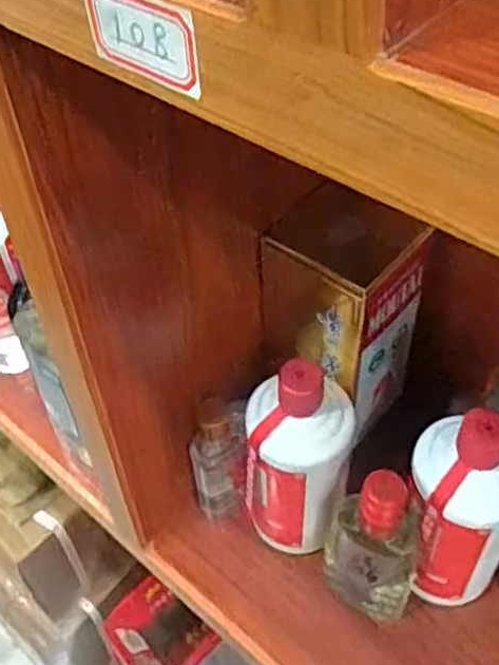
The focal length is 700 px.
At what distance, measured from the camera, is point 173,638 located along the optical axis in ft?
3.911

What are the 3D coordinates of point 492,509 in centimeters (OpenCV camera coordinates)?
(15.0, 10.8, 44.4)

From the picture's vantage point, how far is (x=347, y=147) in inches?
6.28

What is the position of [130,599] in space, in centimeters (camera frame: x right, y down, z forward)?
(-17.3, 38.4, 105.7)

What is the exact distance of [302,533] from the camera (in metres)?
0.544

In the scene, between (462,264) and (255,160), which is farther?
(462,264)

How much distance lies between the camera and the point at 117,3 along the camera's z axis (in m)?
0.181

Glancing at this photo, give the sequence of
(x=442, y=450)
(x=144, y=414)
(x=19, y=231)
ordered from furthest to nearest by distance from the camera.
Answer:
(x=144, y=414)
(x=442, y=450)
(x=19, y=231)

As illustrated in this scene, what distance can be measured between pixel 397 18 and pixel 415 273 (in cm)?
36.3

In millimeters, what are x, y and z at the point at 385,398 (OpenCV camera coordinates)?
(114, 54, 594)

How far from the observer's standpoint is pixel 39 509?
0.965 m

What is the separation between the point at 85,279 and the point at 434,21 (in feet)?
1.102

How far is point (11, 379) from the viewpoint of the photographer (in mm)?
696

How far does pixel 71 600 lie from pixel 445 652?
0.727 meters

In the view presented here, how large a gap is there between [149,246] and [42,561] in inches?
30.81

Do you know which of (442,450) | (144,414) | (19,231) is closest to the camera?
(19,231)

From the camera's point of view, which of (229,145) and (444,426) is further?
(444,426)

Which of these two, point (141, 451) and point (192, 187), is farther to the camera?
point (141, 451)

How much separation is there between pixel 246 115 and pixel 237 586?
0.461m

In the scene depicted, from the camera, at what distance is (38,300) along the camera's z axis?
1.544ft

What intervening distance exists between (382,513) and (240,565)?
171mm

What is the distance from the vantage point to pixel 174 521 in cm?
57.0

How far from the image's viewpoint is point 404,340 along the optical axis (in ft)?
1.768
